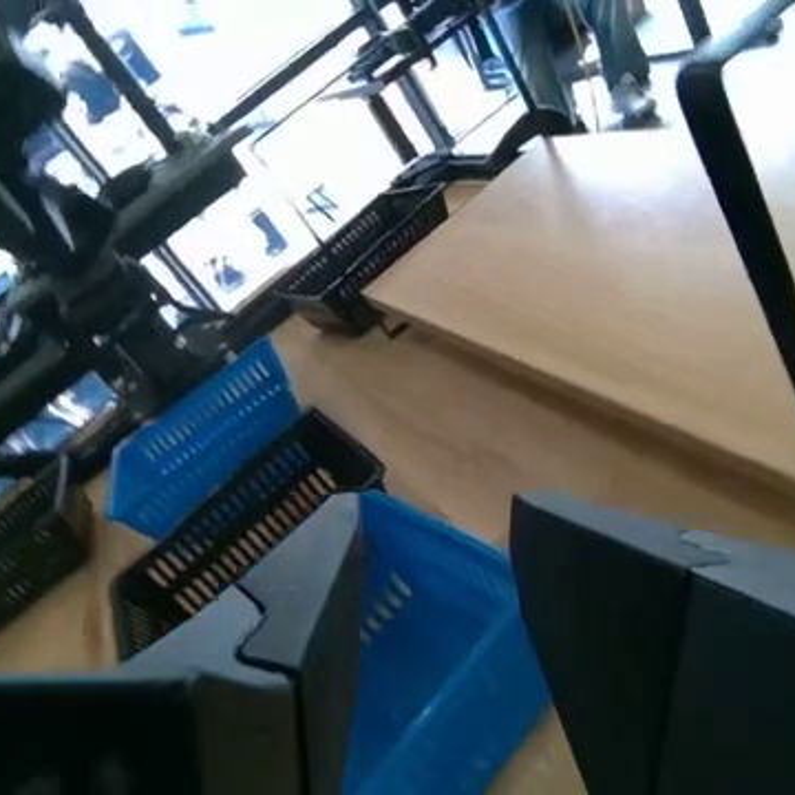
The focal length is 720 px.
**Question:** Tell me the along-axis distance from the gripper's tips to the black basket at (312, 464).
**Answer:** 307 millimetres

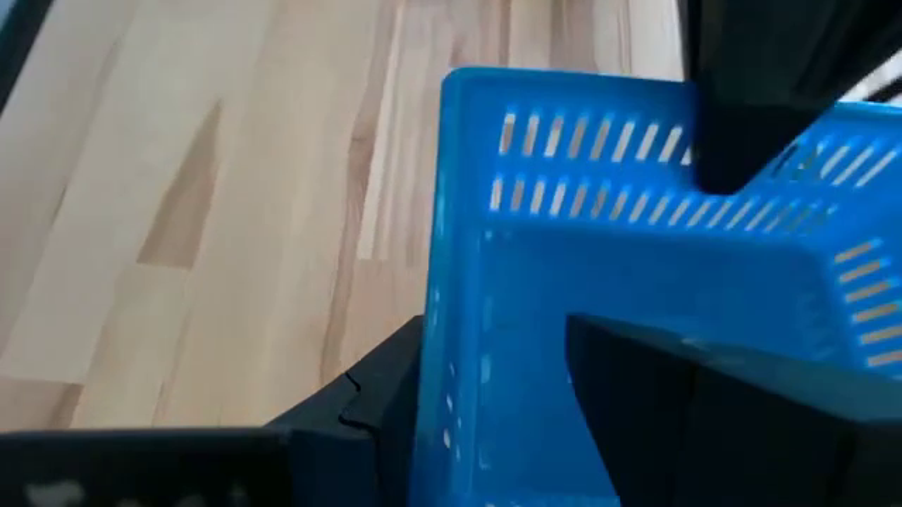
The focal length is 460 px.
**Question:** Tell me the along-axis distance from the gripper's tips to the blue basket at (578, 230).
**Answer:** 75 millimetres

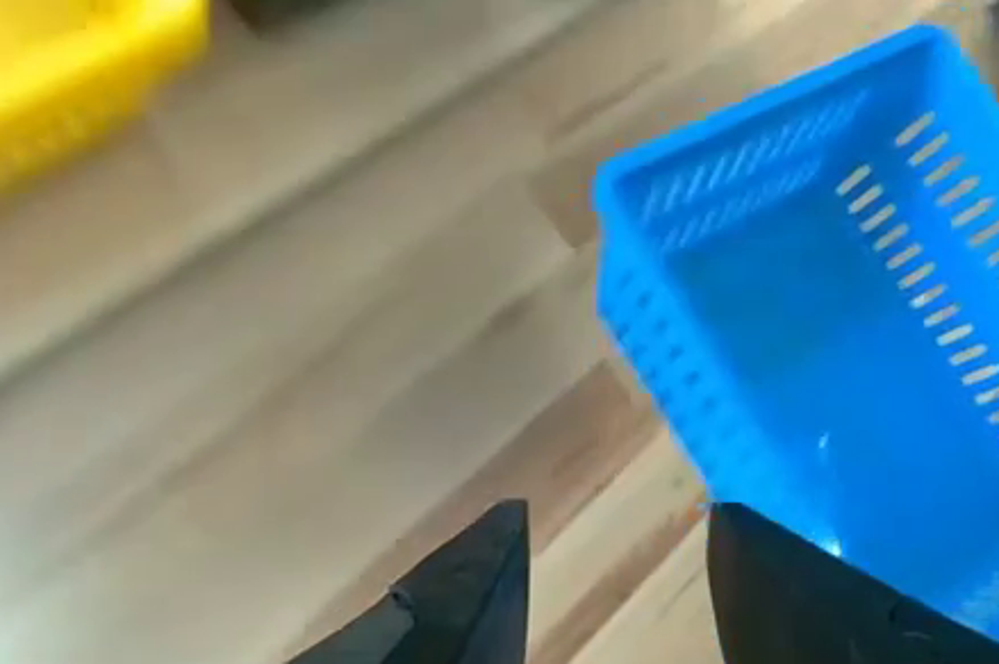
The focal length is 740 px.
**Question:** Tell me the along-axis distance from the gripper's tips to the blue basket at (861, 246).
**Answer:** 261 millimetres

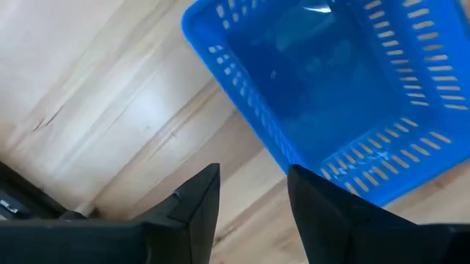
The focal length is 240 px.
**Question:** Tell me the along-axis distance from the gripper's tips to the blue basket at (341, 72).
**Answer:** 96 millimetres

